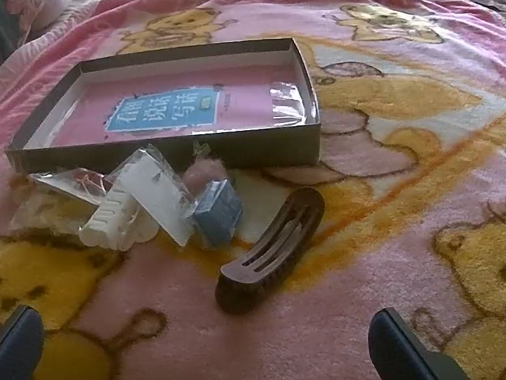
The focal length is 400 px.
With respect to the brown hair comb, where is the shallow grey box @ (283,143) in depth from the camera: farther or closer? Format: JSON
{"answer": "farther"}
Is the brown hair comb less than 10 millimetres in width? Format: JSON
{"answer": false}
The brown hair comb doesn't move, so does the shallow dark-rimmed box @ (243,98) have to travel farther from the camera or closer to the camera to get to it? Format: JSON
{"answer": "closer"}
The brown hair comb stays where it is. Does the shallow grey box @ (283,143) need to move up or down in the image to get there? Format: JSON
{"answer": "down"}
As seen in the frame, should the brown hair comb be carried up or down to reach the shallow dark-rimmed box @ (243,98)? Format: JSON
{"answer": "up"}
